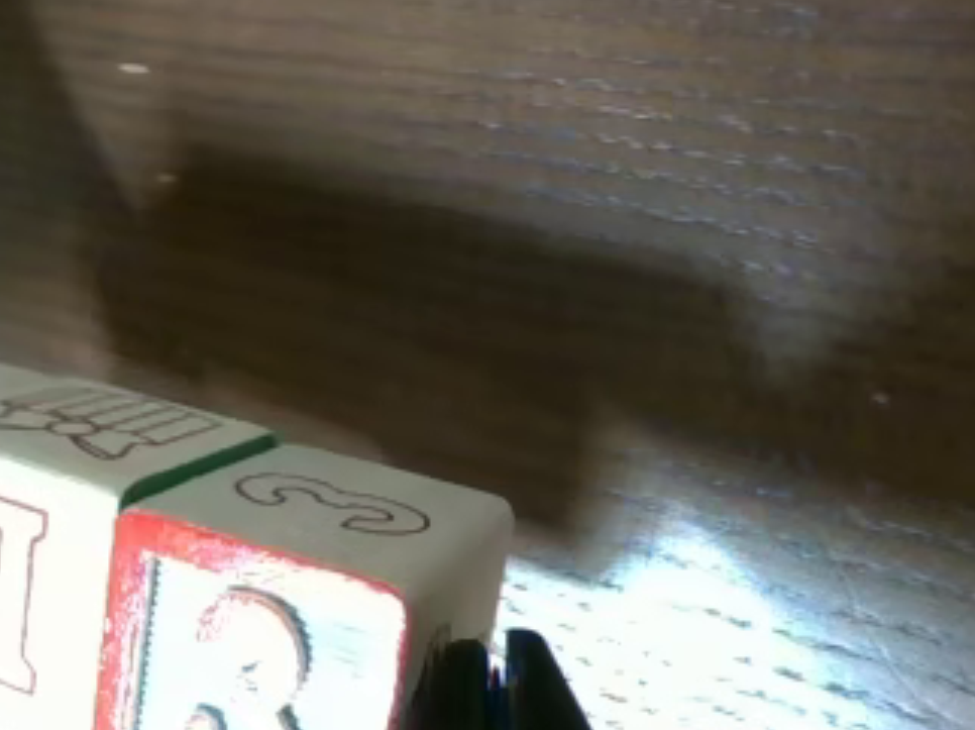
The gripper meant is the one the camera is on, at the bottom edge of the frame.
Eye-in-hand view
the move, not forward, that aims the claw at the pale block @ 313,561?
Left 1.3 centimetres and up 1.9 centimetres.
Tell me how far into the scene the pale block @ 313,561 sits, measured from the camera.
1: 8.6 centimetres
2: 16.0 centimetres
1
